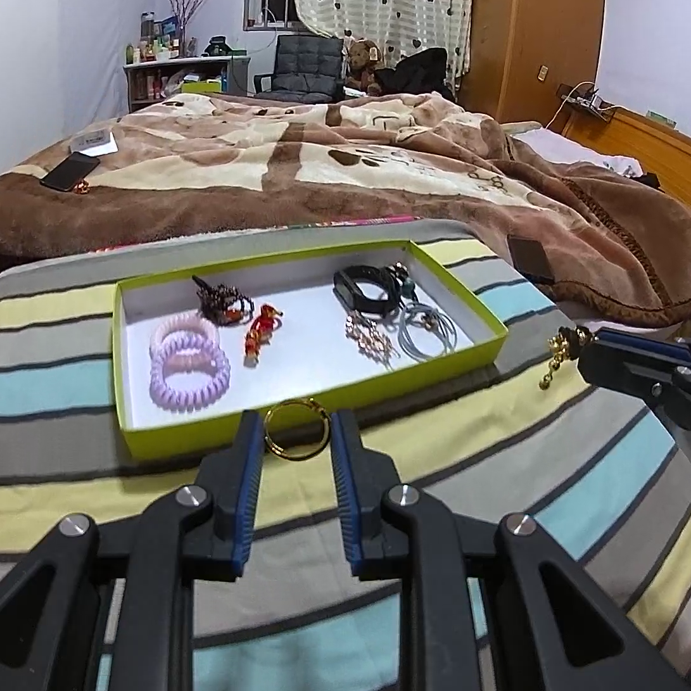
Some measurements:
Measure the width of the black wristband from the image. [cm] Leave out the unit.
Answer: 6
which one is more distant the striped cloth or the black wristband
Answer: black wristband
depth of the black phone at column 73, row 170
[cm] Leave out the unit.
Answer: 71
